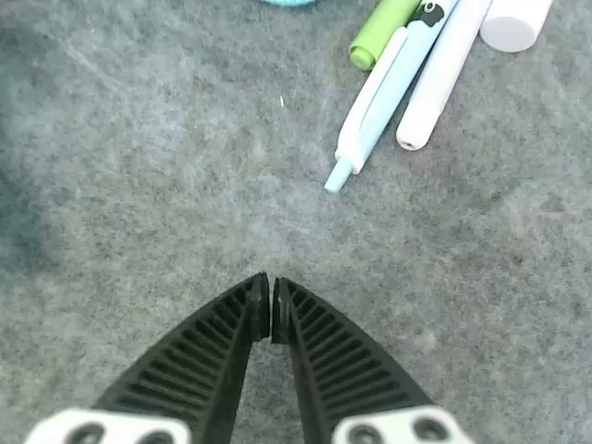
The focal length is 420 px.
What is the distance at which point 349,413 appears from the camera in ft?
0.25

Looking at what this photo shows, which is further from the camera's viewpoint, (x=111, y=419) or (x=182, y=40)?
(x=182, y=40)

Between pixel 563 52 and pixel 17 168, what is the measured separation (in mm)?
199

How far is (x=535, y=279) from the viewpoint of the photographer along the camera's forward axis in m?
0.15

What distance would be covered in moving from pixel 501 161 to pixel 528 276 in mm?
43

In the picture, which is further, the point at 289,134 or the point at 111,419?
the point at 289,134

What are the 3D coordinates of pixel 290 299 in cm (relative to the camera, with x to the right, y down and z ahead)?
(-0.4, 2.1, 11.5)

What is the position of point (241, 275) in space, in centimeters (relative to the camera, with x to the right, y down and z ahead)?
(-2.0, 1.7, 13.5)

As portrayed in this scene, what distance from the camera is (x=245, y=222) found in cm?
13.7

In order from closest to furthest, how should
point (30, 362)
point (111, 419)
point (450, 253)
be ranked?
point (111, 419) → point (30, 362) → point (450, 253)

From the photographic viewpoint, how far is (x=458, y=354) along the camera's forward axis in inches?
5.74

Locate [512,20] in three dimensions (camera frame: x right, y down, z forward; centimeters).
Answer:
(7.4, -7.1, 14.8)

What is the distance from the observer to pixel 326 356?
9.2cm

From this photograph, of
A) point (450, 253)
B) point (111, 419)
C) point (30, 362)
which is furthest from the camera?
point (450, 253)

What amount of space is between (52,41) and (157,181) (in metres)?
0.06

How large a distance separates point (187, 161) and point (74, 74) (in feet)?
0.14

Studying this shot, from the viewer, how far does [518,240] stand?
153mm

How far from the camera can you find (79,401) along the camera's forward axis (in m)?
0.12

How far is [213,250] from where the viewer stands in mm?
135

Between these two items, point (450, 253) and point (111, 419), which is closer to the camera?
point (111, 419)

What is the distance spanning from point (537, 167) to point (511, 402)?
8.6 centimetres

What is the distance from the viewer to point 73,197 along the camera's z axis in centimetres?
12.8
